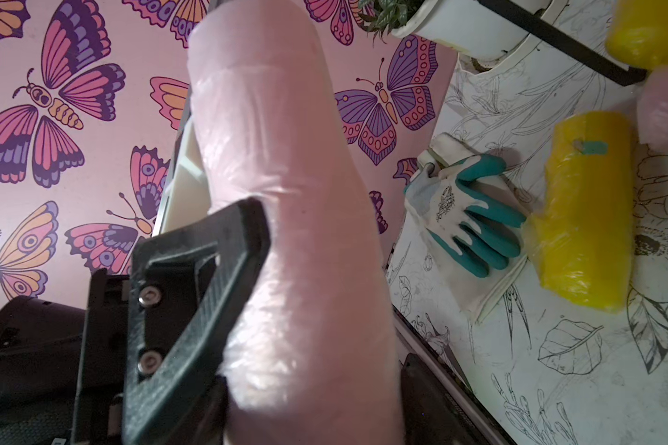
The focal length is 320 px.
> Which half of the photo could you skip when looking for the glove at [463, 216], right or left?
left
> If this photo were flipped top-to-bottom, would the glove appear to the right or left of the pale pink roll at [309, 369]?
right
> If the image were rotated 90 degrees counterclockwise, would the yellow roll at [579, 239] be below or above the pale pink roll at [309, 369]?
above
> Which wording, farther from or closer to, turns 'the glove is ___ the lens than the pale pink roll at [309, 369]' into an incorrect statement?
closer to
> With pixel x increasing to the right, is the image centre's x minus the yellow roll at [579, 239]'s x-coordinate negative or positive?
negative
